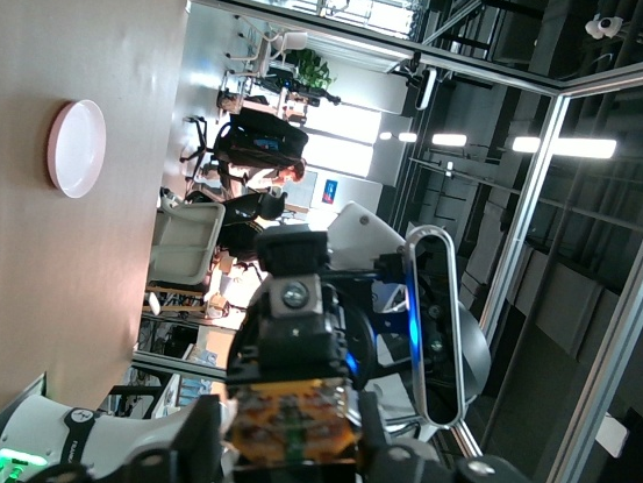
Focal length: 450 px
Ranking pixel [138, 91] and pixel [333, 27] by depth, the farther comes out as pixel [333, 27].
The estimated distance from pixel [176, 71] to pixel [21, 187] is seventy-eight centimetres.
The camera sees pixel [176, 71] at a depth of one hundred thirty-six centimetres.
The straight-line distance between pixel [333, 27] and pixel [84, 186] is eighty-three centimetres.
Of pixel [21, 187] and pixel [123, 438], the one with the larger depth is pixel [123, 438].
